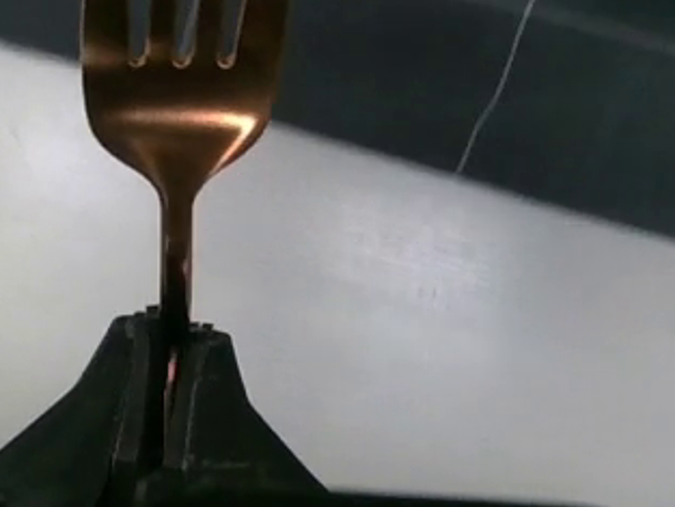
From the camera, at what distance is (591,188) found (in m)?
0.304

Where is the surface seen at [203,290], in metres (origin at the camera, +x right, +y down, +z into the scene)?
(-0.049, 0.013, 0.307)

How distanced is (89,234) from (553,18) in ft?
0.547

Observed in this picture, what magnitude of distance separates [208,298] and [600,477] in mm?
188

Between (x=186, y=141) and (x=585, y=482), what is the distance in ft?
0.989

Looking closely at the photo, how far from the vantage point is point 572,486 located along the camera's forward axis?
14.88 inches

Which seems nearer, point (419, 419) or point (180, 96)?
point (180, 96)

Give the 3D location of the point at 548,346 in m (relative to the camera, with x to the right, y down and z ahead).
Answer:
(0.079, 0.035, 0.339)

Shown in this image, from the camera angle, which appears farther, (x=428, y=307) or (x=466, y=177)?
(x=428, y=307)

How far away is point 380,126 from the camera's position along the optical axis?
28.1 cm

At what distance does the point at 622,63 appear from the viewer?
283 millimetres

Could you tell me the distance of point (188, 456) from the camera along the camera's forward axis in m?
0.087

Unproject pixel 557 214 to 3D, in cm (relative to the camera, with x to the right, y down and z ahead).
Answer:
(7.5, -1.4, 31.1)

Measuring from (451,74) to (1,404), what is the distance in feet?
0.688

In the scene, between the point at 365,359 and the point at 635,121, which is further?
the point at 365,359

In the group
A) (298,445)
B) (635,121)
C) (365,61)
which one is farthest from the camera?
(298,445)

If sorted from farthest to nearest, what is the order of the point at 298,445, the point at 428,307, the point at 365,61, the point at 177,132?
1. the point at 298,445
2. the point at 428,307
3. the point at 365,61
4. the point at 177,132

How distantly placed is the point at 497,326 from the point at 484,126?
0.084m

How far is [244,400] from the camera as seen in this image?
107 millimetres

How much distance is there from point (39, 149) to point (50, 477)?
0.703 feet

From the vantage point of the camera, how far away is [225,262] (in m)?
0.303

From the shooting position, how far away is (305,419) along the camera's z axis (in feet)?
1.125

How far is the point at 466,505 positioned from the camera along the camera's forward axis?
3.5cm
